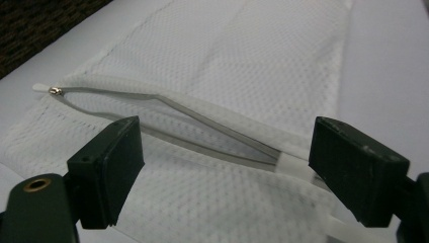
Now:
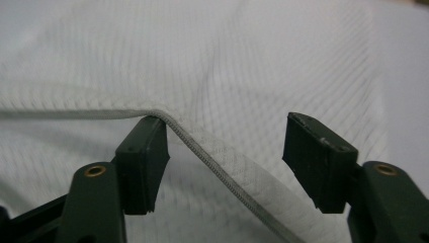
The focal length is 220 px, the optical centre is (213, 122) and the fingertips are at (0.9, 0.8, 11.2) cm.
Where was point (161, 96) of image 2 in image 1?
[173, 77]
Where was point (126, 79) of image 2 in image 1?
[155, 70]
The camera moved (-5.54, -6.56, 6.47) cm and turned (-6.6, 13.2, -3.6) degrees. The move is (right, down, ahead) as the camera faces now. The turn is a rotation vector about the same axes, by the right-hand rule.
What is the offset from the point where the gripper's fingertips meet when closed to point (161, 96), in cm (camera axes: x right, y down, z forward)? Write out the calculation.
In image 1: (173, 77)
Lens distortion: small
Without the rotation = (173, 77) rotated by (6.6, -13.2, 3.6) degrees = (119, 41)
Disparity in y = 41 - 96 = -55 px
Pixels from centre = 41 - 122 = -81 px
Depth = (focal length * move down - pixels from centre * move ahead) / disparity = (220 * (-6.56) - (-81) * 6.47) / (-55) = (-1443.2 - (-524.07)) / (-55) = -919.13 / (-55) = 16.7 cm
Right of the camera = (x - centre x) * depth / focal length = (161 - 213) * 16.7 / 220 = -3.9 cm
Down from the camera = (y - centre y) * depth / focal length = (96 - 122) * 16.7 / 220 = -2.0 cm
Offset = (right, down, depth) - fingertips = (-3.9, -2.0, 16.7) - (0.9, 0.8, 11.2) = (-4.8, -2.8, 5.5) cm
If I closed now, would that point be between the fingertips? no
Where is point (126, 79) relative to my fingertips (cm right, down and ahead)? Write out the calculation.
In image 1: (155, 70)
Lens distortion: small
Without the rotation = (155, 70) rotated by (6.6, -13.2, 3.6) degrees = (97, 30)
Disparity in y = 30 - 79 = -49 px
Pixels from centre = 30 - 122 = -92 px
Depth = (focal length * move down - pixels from centre * move ahead) / disparity = (220 * (-6.56) - (-92) * 6.47) / (-49) = (-1443.2 - (-595.24)) / (-49) = -847.96 / (-49) = 17.3 cm
Right of the camera = (x - centre x) * depth / focal length = (126 - 213) * 17.3 / 220 = -6.8 cm
Down from the camera = (y - centre y) * depth / focal length = (79 - 122) * 17.3 / 220 = -3.4 cm
Offset = (right, down, depth) - fingertips = (-6.8, -3.4, 17.3) - (0.9, 0.8, 11.2) = (-7.7, -4.2, 6.1) cm
If I closed now, would that point be between the fingertips? no
